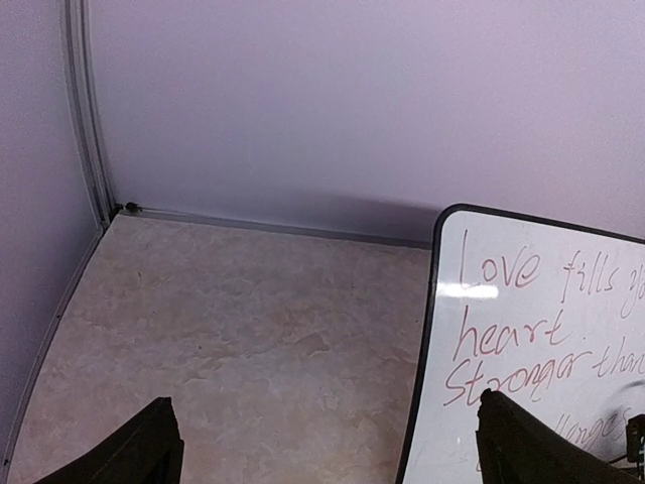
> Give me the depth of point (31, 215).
345 millimetres
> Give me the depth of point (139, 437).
72 millimetres
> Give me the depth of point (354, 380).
396 millimetres
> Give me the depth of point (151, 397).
332 millimetres
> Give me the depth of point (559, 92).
427 millimetres
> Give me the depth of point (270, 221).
588 millimetres
